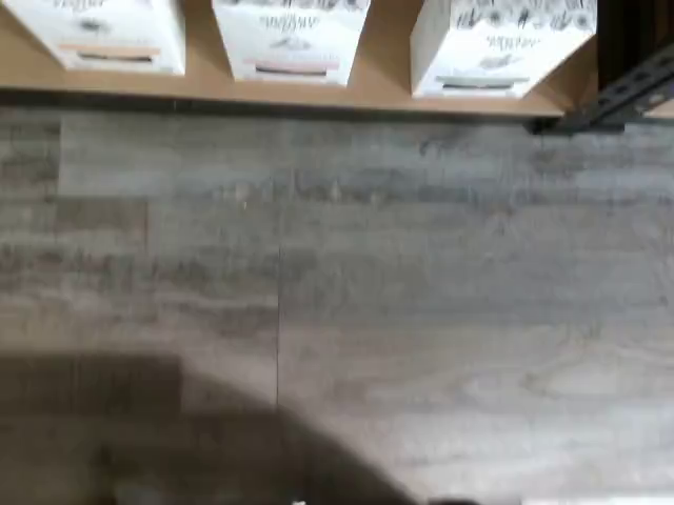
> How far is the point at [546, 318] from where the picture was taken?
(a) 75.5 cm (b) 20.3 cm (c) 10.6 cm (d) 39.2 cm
(a) 75.5 cm
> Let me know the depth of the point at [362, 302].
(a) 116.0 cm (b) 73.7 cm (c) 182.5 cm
(b) 73.7 cm
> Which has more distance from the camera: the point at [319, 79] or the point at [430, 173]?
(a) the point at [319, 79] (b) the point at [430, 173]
(b) the point at [430, 173]
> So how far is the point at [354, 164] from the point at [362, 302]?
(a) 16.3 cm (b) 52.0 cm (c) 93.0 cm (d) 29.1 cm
(a) 16.3 cm
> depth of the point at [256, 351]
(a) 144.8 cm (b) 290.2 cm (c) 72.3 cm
(c) 72.3 cm
